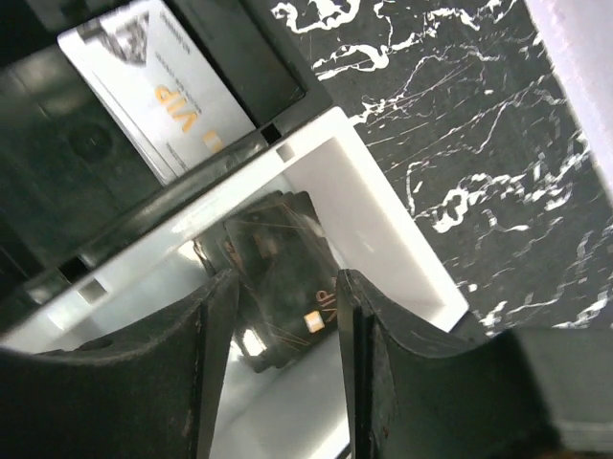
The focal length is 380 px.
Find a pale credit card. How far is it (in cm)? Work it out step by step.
Location: (135, 54)
Edge pixels: (112, 114), (200, 51)
Span in the image = sqrt((200 - 112)^2 + (114 - 51)^2) = 108 px
True span: about 5.9 cm
Depth = focal length * true span / span in the image = 380 * 5.9 / 108 = 20.8 cm
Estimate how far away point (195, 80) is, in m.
0.208
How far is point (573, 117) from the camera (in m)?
0.349
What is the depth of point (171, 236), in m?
0.138
